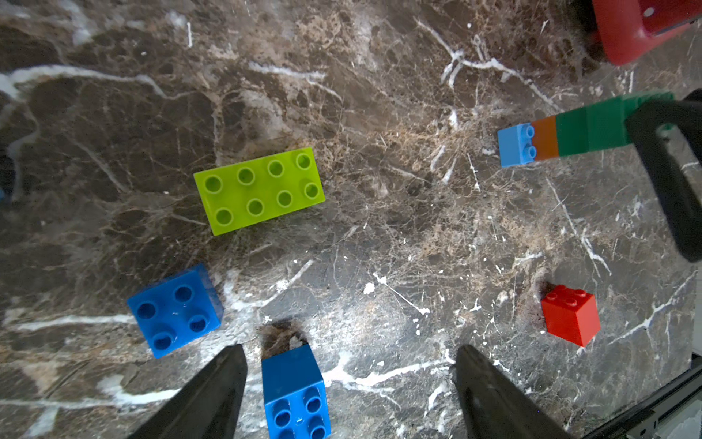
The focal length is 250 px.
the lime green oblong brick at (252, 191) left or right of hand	left
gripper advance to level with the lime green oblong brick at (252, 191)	6.5 centimetres
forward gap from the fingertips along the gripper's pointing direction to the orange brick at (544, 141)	15.1 centimetres
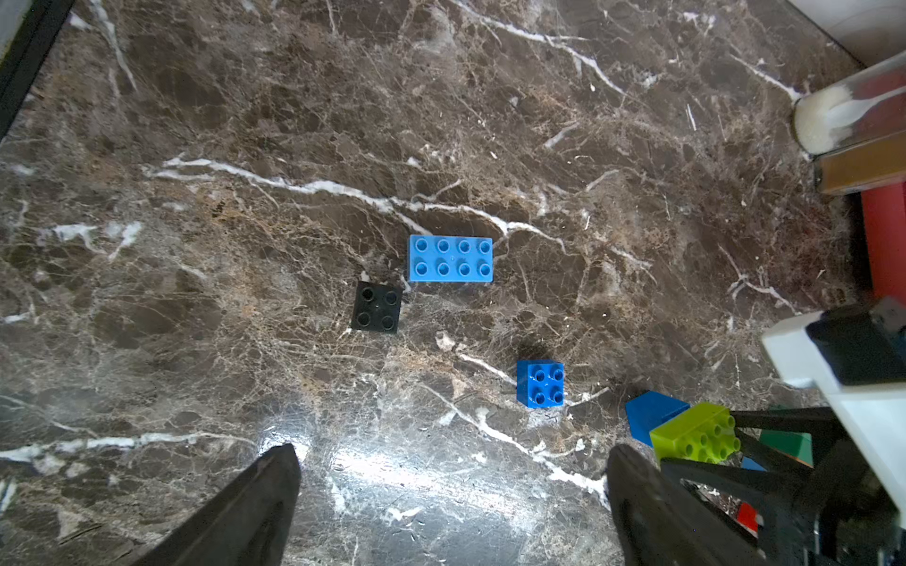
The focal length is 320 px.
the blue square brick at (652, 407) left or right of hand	right
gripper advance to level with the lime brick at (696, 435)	9.6 centimetres
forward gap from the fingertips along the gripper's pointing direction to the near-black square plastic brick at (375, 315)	12.5 centimetres
